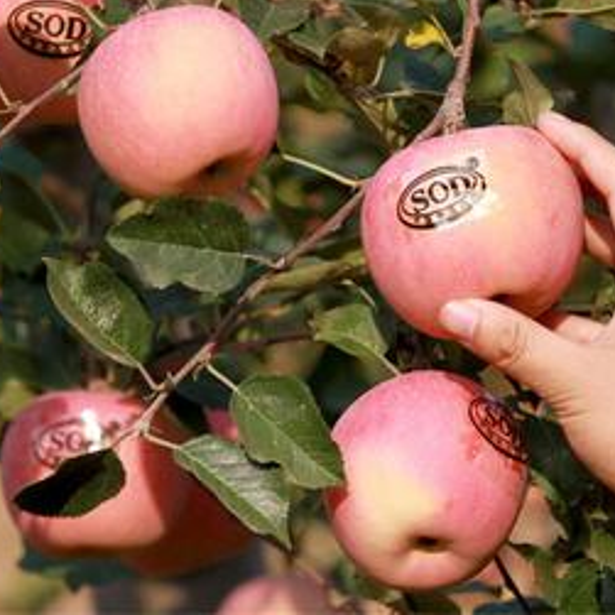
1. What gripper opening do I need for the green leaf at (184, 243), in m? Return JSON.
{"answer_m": 0.03}
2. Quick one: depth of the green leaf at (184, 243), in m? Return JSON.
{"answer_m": 1.26}
